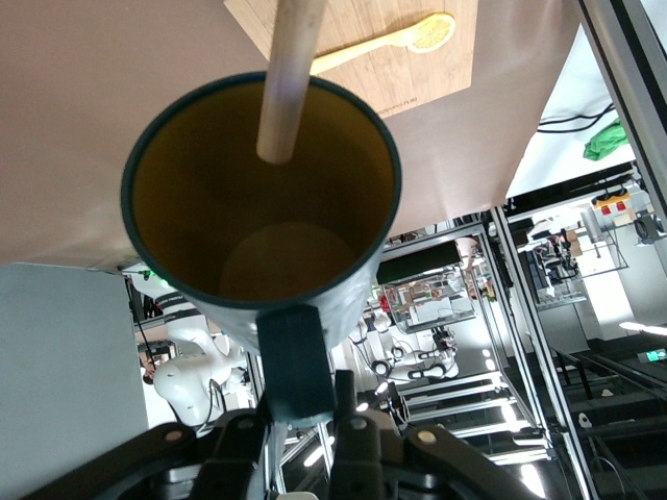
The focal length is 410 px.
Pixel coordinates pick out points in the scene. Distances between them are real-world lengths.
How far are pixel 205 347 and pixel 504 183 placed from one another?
3.457 ft

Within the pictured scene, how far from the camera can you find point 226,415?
0.131 meters

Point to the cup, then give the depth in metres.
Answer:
(262, 197), 0.174 metres

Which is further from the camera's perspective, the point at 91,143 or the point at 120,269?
the point at 120,269

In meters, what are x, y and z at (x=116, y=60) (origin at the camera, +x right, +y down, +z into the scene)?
(-0.230, -0.202, 0.418)

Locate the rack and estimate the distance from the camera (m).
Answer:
(296, 63), 0.091 m

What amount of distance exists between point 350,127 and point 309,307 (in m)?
0.063

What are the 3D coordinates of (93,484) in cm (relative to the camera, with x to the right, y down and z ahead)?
(-5.5, 5.2, 9.1)

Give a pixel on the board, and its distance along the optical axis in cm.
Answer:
(418, 77), 56.3 cm

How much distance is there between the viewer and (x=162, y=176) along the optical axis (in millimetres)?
131

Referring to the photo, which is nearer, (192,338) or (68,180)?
(68,180)

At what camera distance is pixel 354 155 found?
0.142m

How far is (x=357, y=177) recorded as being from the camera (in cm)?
14.9

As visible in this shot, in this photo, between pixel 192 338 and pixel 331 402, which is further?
pixel 192 338

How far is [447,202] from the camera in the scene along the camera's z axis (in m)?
1.380

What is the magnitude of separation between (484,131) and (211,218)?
2.678 ft

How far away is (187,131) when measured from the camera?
13.2cm

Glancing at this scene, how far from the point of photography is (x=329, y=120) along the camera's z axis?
0.135 meters

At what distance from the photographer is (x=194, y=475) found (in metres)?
0.107

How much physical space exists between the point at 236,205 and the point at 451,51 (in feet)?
1.540
